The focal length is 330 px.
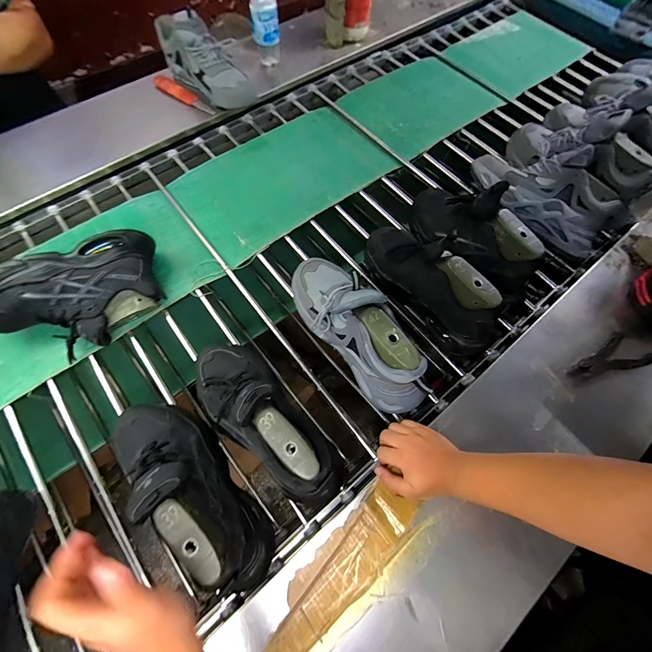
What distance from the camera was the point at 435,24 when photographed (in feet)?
3.52

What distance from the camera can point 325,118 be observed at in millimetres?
854

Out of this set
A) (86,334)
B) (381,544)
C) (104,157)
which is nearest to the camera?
(381,544)

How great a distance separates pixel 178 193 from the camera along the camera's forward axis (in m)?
0.74

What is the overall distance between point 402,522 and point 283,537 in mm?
392

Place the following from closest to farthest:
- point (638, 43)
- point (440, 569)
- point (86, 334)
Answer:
point (440, 569)
point (86, 334)
point (638, 43)

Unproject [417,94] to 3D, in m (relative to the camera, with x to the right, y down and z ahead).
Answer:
(0.257, -0.655, 0.928)

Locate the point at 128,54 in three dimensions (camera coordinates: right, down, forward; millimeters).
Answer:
(-1071, -1476, 1784)

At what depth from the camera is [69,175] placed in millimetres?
766

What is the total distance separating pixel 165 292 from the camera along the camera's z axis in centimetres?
62.2

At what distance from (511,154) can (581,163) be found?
0.16m

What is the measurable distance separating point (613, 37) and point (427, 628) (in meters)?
1.72

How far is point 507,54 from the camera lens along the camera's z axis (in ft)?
3.42

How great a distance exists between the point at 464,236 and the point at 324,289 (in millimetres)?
279

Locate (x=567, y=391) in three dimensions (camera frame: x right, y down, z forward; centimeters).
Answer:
(39.9, 10.8, 54.2)

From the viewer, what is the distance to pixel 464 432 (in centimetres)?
51.9

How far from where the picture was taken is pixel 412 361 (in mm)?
444

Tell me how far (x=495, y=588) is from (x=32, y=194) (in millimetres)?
1161

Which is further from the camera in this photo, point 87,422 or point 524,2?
point 524,2

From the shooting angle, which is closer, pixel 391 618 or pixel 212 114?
pixel 391 618

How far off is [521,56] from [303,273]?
109.7 cm

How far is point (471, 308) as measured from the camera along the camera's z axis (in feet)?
1.69

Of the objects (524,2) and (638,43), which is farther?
(524,2)
